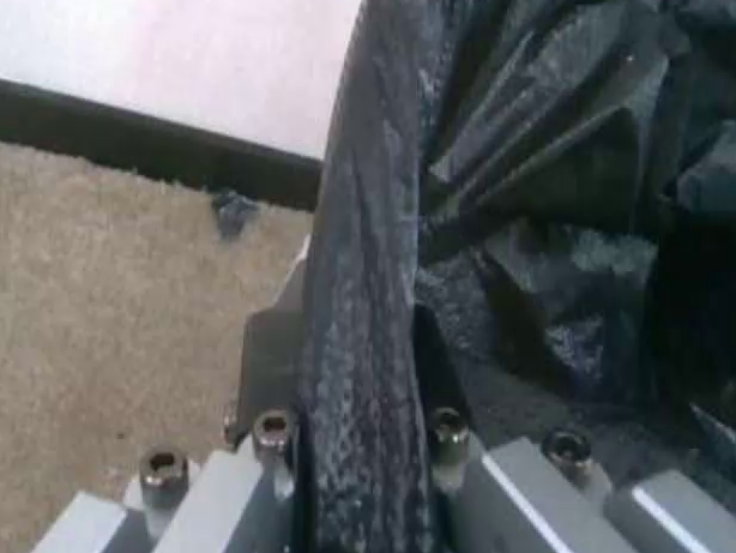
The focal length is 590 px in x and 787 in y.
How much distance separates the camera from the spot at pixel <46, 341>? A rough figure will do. approximately 44 centimeters
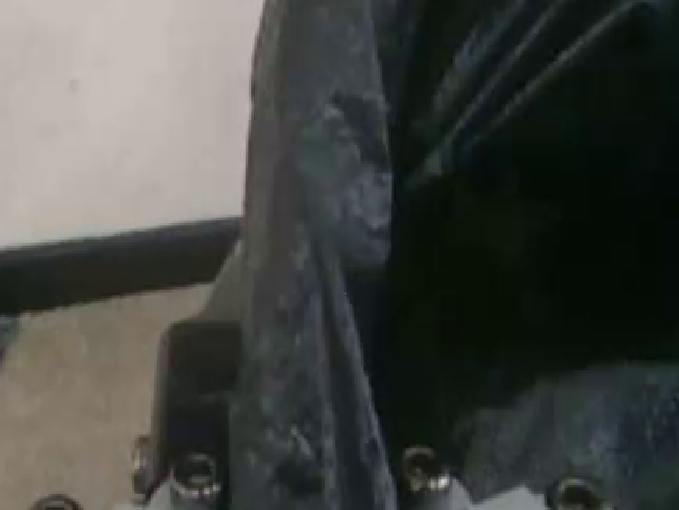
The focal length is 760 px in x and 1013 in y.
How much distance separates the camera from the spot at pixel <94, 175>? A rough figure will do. approximately 58 centimeters
